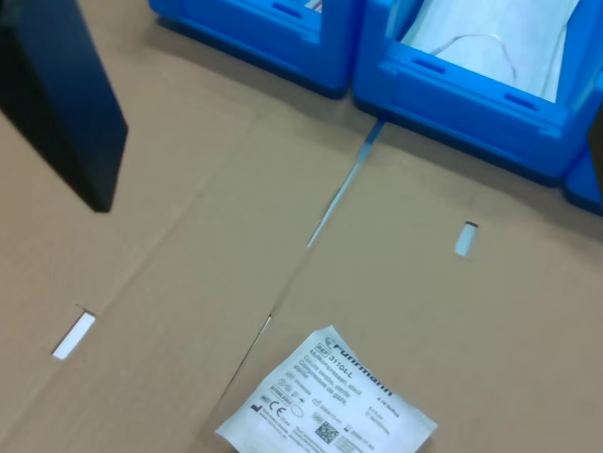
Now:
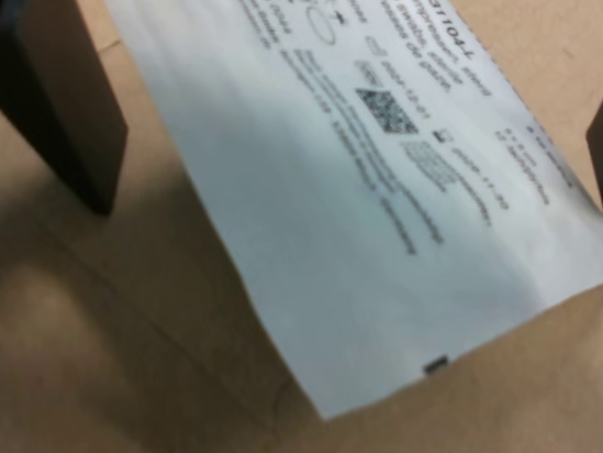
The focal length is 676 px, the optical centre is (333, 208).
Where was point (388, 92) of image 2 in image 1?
[325, 421]
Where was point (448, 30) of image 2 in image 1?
[340, 367]
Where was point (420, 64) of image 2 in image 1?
[333, 396]
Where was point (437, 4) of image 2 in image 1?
[333, 357]
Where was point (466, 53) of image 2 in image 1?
[349, 375]
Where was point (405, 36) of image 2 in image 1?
[325, 385]
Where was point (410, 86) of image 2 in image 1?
[332, 412]
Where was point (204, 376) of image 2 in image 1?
out of view
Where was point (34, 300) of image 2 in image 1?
out of view
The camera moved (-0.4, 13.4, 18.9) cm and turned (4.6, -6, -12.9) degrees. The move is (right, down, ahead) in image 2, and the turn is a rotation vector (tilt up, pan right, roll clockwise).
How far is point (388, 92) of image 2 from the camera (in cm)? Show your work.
Match in image 1: (325, 421)
Lens distortion: small
Without the rotation = (325, 421) rotated by (-4.6, 6, 12.9) degrees = (341, 483)
Parallax in y = 483 - 92 = 391 px
Pixels from centre = 483 - 208 = 275 px
Depth = (focal length * move down - pixels from centre * move ahead) / parallax = (676 * 13.4 - 275 * 18.9) / 391 = (9058.4 - 5197.5) / 391 = 3860.9 / 391 = 9.9 cm
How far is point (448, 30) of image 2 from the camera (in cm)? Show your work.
Match in image 1: (340, 367)
Lens distortion: small
Without the rotation = (340, 367) rotated by (-4.6, 6, 12.9) degrees = (369, 431)
Parallax in y = 431 - 30 = 401 px
Pixels from centre = 431 - 208 = 223 px
Depth = (focal length * move down - pixels from centre * move ahead) / parallax = (676 * 13.4 - 223 * 18.9) / 401 = (9058.4 - 4214.7) / 401 = 4843.7 / 401 = 12.1 cm
